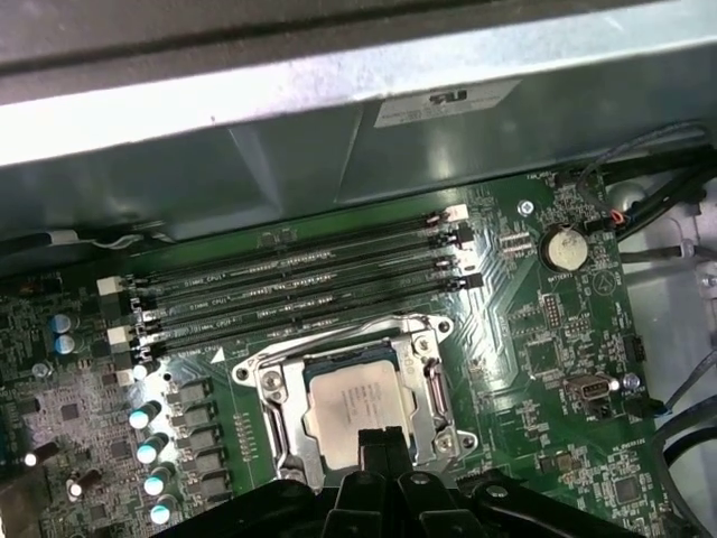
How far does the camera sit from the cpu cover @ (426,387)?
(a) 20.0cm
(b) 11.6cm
(a) 20.0cm
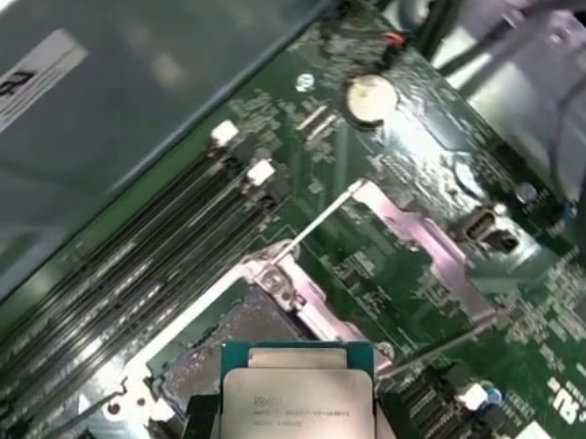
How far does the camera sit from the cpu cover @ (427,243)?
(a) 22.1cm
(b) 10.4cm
(a) 22.1cm
